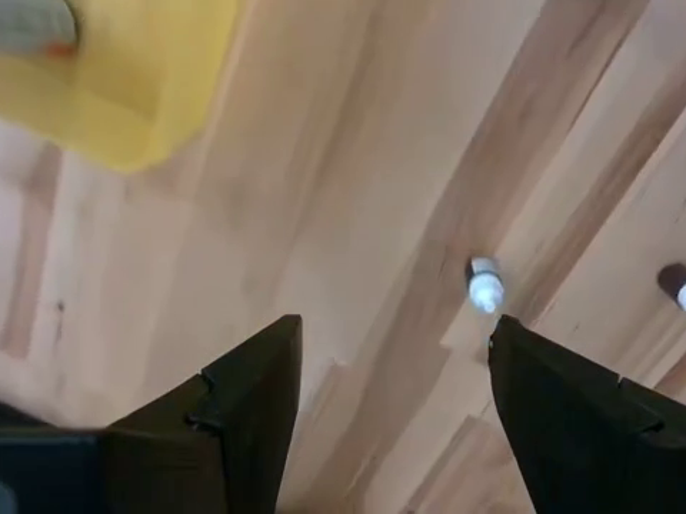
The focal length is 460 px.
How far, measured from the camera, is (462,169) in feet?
0.832

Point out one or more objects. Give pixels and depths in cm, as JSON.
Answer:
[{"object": "small bottle", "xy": [485, 287], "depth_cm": 24.1}]

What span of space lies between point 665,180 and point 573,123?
58mm

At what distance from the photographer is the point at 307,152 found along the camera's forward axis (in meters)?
0.267

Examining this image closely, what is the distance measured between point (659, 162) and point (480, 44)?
11.2cm

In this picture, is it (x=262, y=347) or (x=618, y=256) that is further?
(x=618, y=256)

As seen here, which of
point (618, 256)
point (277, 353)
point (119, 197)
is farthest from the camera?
point (119, 197)

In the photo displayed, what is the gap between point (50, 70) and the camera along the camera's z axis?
0.278 meters

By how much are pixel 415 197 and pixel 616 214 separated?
0.363 ft

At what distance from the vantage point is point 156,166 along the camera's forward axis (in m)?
0.288

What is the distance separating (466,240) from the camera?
26.8 cm

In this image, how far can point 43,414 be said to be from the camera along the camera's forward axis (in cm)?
38.8

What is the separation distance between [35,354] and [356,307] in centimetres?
26.1

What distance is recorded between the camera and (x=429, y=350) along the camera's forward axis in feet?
0.980

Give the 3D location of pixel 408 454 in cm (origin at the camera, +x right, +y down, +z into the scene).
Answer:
(4.8, 14.4, 33.4)

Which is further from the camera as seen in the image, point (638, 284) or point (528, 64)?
point (638, 284)

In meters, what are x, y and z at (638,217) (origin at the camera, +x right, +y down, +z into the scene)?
(0.162, -0.022, 0.245)

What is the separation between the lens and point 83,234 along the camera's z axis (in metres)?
0.315
